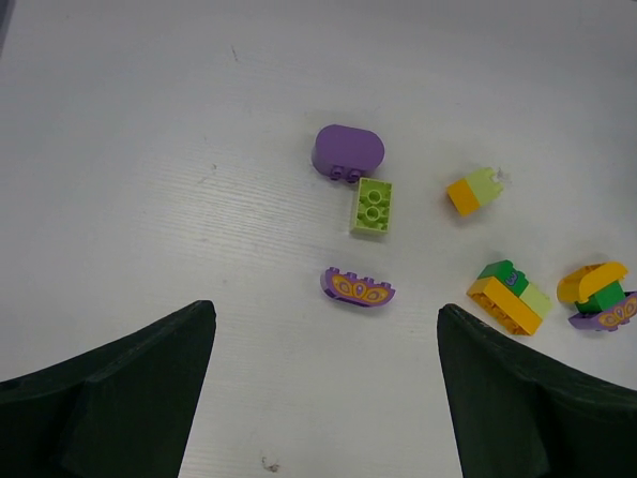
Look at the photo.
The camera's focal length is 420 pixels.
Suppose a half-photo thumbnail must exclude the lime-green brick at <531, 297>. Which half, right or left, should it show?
left
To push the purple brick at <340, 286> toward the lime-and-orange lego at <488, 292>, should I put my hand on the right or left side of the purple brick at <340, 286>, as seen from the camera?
left
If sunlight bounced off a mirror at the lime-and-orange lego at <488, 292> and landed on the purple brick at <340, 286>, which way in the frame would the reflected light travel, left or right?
left
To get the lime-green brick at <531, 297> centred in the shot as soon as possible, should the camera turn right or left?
right
